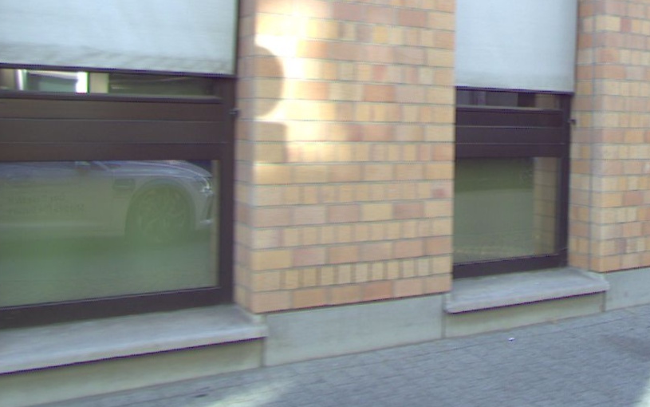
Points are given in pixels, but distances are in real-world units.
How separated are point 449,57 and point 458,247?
5.28ft

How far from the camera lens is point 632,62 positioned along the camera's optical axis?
20.6 ft

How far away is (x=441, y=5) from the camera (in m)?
5.28

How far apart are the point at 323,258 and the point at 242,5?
1597 millimetres

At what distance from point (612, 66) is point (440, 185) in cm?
190

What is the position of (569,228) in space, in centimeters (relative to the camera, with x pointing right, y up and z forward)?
(206, -20, 649)

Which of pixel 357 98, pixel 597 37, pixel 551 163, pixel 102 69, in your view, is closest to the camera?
pixel 102 69

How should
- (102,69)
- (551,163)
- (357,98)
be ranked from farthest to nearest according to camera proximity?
(551,163)
(357,98)
(102,69)

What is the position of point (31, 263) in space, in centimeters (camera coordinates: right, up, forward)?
(-171, -33, 481)

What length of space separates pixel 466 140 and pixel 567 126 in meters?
1.13

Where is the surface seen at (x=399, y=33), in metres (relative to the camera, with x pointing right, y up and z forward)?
(0.51, 1.09, 5.16)

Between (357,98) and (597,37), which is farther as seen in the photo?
(597,37)

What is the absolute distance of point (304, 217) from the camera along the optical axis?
16.1 feet

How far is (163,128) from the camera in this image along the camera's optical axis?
489cm

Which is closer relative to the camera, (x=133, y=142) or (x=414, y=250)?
(x=133, y=142)

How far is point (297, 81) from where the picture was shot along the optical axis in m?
4.84

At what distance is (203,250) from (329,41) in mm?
1559

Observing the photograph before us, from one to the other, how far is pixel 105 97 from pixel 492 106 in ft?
9.65

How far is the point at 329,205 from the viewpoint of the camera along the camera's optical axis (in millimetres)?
5014

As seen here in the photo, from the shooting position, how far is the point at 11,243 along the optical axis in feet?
15.4

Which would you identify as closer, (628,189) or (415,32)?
(415,32)

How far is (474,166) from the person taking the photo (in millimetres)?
6319

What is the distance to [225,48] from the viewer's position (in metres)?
4.90
